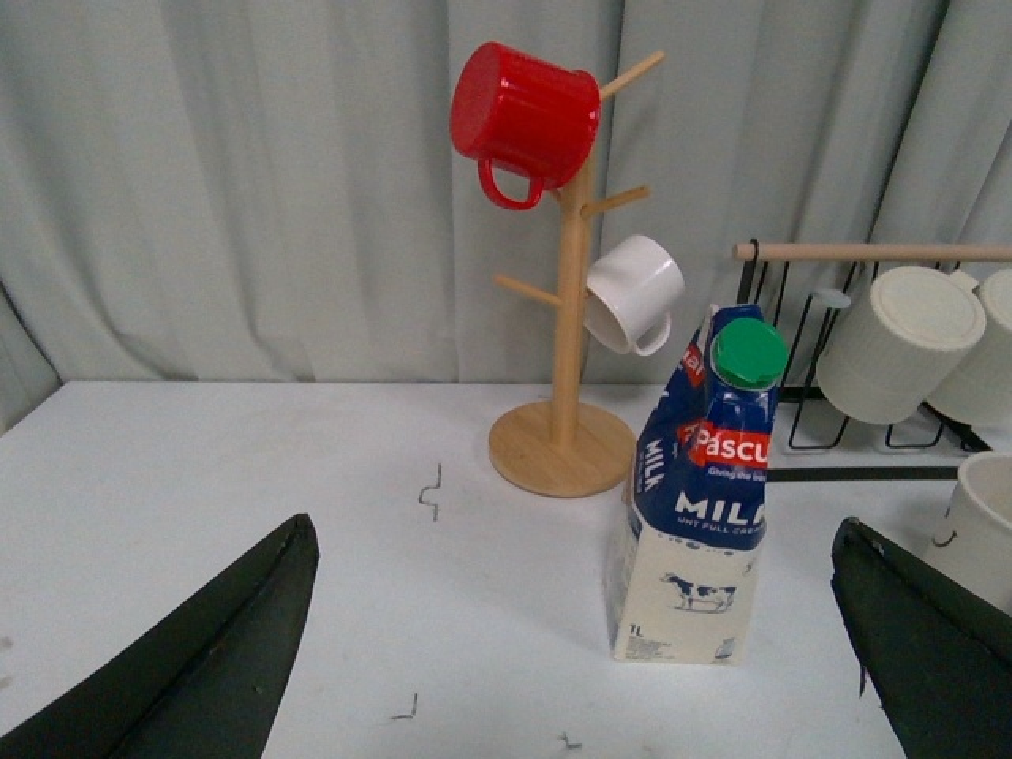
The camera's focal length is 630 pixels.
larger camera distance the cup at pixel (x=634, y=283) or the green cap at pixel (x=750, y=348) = cup
